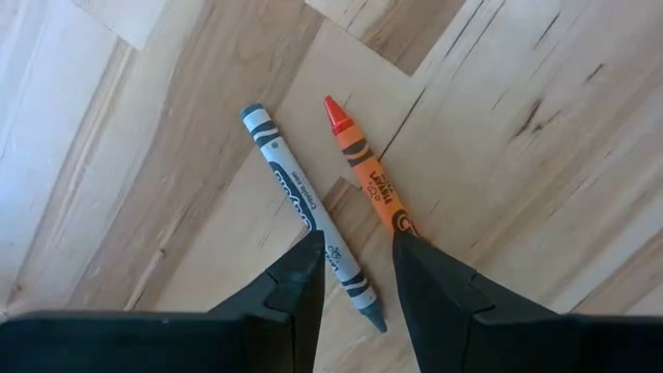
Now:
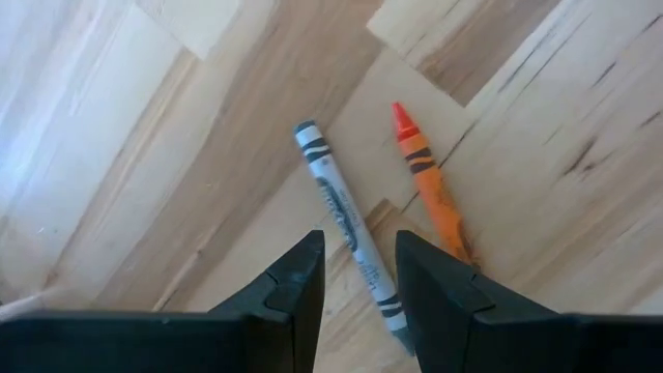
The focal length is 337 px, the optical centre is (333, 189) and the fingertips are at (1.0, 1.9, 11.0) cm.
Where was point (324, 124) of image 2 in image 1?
[272, 106]
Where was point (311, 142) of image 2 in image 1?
[259, 126]
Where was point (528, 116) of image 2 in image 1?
[475, 80]
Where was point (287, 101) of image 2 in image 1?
[232, 84]
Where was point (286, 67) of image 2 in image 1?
[227, 49]
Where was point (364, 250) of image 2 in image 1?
[324, 232]
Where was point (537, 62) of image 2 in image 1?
[478, 25]
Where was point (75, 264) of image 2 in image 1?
[37, 275]
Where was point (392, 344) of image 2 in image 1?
[361, 322]
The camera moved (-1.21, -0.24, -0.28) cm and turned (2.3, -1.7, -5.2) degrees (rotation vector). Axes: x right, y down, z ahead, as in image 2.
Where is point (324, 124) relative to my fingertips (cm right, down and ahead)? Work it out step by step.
Match in image 1: (272, 106)
Lens distortion: small
Without the rotation = (272, 106) rotated by (-2.3, 1.7, 5.2) degrees = (290, 116)
Shift in x = 290 - 324 = -34 px
Pixels from centre = 290 - 333 = -43 px
Depth = (focal length · move right - pixels from centre · move ahead) / shift = (337 · (-1.21) - (-43) · (-0.28)) / (-34) = (-407.77 - 12.04) / (-34) = -419.81 / (-34) = 12.3 cm
Right of the camera = (x - centre x) · depth / focal length = (324 - 333) · 12.3 / 337 = -0.3 cm
Down from the camera = (y - centre y) · depth / focal length = (124 - 189) · 12.3 / 337 = -2.4 cm
From the fingertips = (right, down, depth) - fingertips = (-0.3, -2.4, 12.3) - (1.0, 1.9, 11.0) = (-1.3, -4.3, 1.3) cm
Between the fingers? no
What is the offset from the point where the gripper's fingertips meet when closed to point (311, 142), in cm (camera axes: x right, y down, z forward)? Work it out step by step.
Match in image 1: (259, 126)
Lens distortion: small
Without the rotation = (259, 126) rotated by (-2.3, 1.7, 5.2) degrees = (275, 134)
Shift in x = 275 - 311 = -36 px
Pixels from centre = 275 - 333 = -58 px
Depth = (focal length · move right - pixels from centre · move ahead) / shift = (337 · (-1.21) - (-58) · (-0.28)) / (-36) = (-407.77 - 16.24) / (-36) = -424.01 / (-36) = 11.8 cm
Right of the camera = (x - centre x) · depth / focal length = (311 - 333) · 11.8 / 337 = -0.8 cm
Down from the camera = (y - centre y) · depth / focal length = (142 - 189) · 11.8 / 337 = -1.6 cm
From the fingertips = (right, down, depth) - fingertips = (-0.8, -1.6, 11.8) - (1.0, 1.9, 11.0) = (-1.8, -3.5, 0.8) cm
Between the fingers? no
